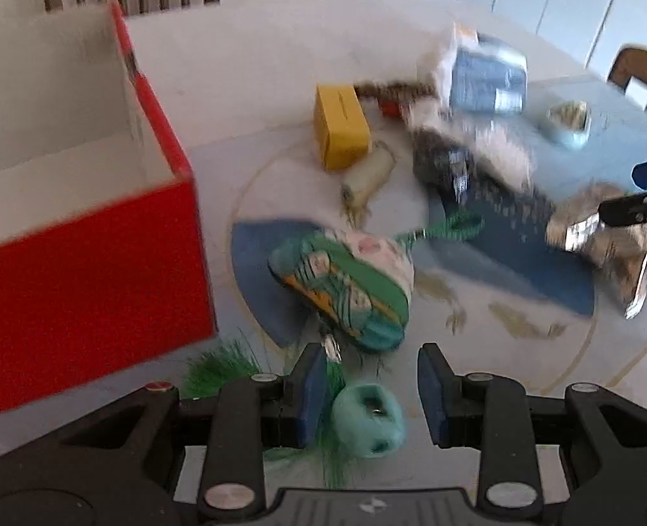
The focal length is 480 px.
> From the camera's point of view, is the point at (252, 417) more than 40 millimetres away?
Yes
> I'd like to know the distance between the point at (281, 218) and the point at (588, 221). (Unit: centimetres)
19.5 centimetres
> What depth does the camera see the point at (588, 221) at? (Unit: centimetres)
26.6 centimetres
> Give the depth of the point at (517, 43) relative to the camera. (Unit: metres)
0.568 metres
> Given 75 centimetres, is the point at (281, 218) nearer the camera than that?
Yes
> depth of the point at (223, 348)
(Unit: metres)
0.240 metres
